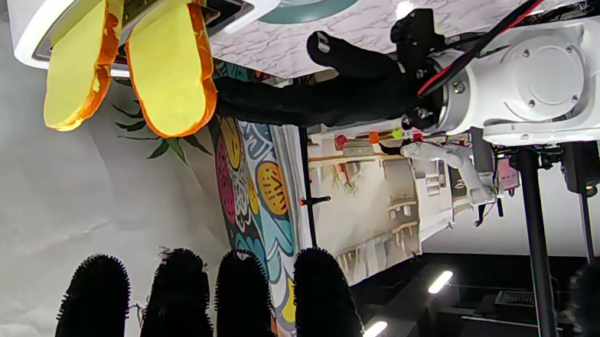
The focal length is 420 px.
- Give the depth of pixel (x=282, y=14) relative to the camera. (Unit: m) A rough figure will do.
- 0.68 m.
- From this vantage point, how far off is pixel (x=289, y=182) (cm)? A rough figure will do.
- Roughly 147 cm from the viewpoint.
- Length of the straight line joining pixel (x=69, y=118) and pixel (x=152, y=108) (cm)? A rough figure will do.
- Looks like 7 cm.
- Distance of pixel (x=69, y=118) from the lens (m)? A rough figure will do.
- Looks like 0.26 m.
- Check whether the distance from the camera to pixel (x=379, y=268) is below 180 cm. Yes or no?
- No.
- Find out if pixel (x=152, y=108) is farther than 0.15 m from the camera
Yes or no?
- Yes.
